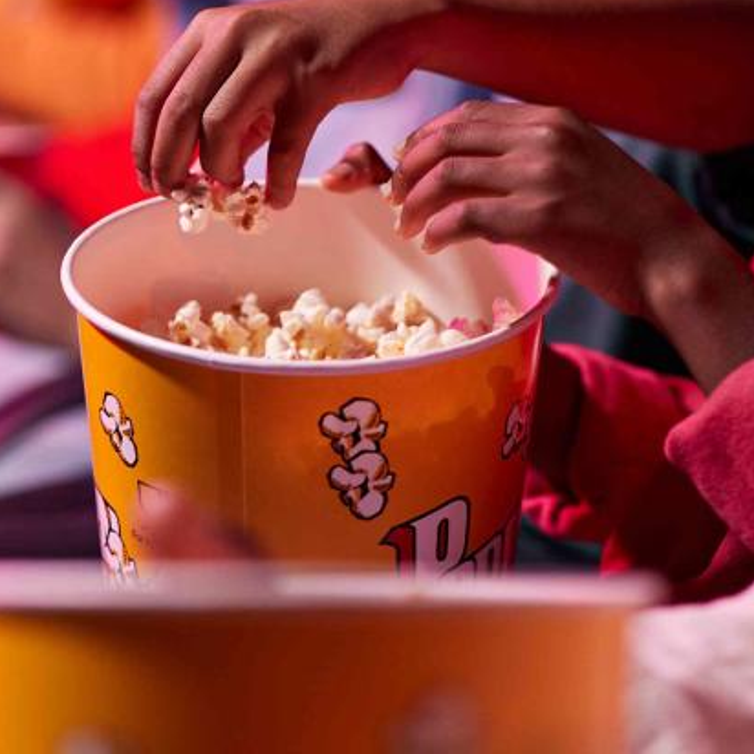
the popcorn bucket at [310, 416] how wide 15.7cm.
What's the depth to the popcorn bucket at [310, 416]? 83.5cm.
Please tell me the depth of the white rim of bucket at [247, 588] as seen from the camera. 68.1cm.
